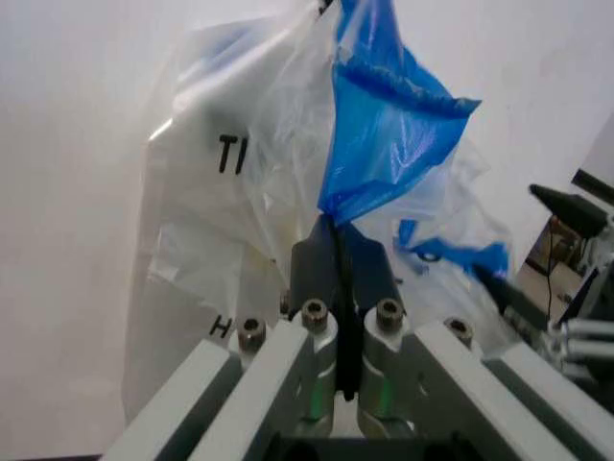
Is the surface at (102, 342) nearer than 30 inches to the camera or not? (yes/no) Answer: Yes
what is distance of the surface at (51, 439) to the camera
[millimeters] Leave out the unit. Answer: 390
